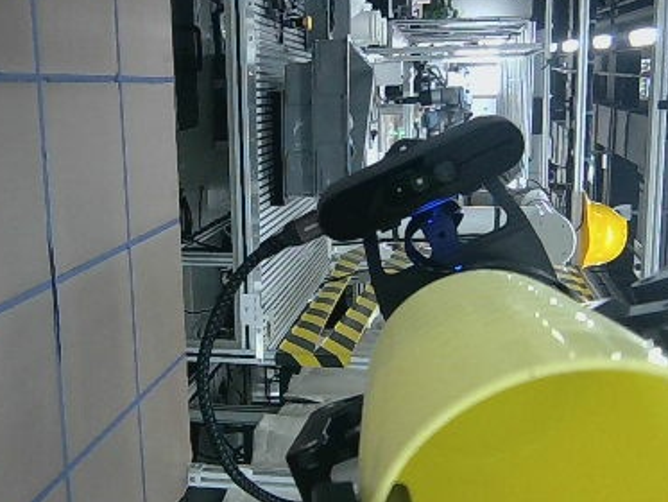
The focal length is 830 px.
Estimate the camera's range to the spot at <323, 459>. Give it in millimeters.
247 mm

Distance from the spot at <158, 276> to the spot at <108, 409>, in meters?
0.260 m

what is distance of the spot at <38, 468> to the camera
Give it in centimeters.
96.2 cm

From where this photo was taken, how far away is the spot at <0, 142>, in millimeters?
858 mm

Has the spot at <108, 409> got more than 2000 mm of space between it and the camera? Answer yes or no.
no

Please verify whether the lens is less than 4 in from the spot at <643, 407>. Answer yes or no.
no

